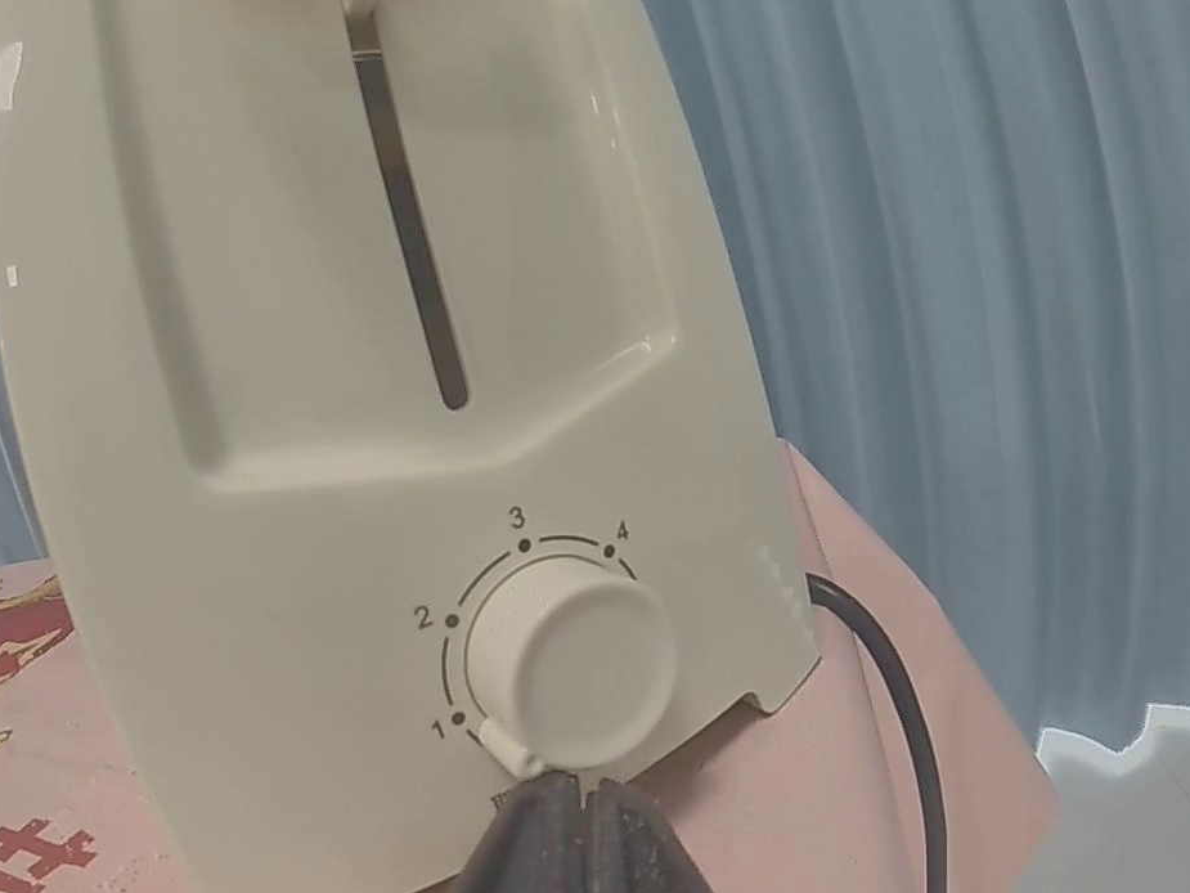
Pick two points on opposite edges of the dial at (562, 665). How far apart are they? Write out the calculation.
Actual span ≈ 3.0 cm
Opposite edges: (463, 665), (677, 665)
Apparent span = 677 - 463 = 214 px
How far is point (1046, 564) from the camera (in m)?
0.838
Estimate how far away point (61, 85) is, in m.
0.067
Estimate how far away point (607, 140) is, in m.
0.110
